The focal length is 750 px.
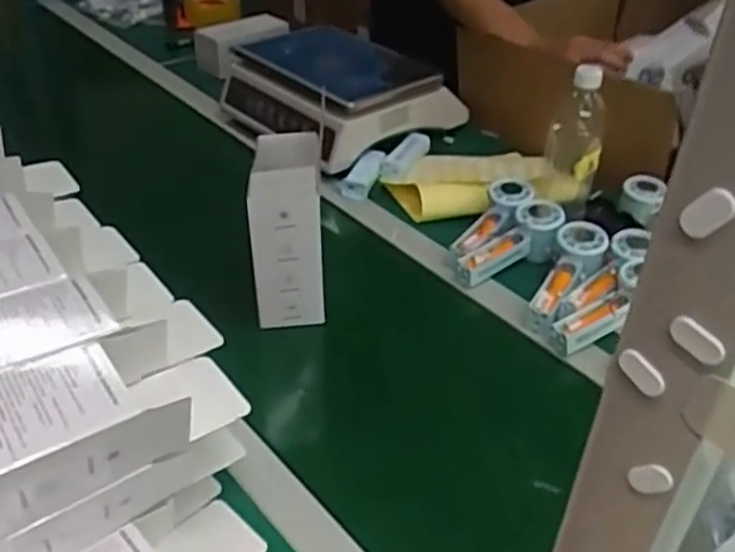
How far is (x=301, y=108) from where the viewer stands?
1.087 meters

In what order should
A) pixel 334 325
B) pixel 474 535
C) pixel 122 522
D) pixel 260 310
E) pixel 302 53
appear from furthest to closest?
pixel 302 53 > pixel 334 325 > pixel 474 535 > pixel 260 310 > pixel 122 522

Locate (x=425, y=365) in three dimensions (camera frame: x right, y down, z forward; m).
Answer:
(0.074, 0.114, 0.948)

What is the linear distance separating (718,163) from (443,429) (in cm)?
76.1

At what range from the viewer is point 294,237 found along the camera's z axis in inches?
29.80

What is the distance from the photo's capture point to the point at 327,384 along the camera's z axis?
0.984 meters

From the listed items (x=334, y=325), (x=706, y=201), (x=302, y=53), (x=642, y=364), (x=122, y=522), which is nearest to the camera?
(x=706, y=201)

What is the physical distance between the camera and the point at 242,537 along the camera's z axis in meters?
0.599

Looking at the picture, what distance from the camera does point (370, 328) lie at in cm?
97.9

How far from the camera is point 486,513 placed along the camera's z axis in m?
0.896

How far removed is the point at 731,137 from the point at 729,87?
0.014 m

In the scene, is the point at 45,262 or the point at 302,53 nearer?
the point at 45,262

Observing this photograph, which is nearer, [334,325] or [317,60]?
[334,325]

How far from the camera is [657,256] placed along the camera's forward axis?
0.234 meters

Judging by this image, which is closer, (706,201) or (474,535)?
(706,201)

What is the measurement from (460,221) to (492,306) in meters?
0.163

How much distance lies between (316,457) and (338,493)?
53mm

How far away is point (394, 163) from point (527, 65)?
25.7 centimetres

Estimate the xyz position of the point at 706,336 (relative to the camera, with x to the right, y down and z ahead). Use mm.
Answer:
(105, 19, 232)

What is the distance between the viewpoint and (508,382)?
0.901 m

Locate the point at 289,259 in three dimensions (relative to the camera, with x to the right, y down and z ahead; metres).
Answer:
(-0.081, -0.017, 0.771)

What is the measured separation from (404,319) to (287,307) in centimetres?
20.5

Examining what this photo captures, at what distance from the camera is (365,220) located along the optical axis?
993mm
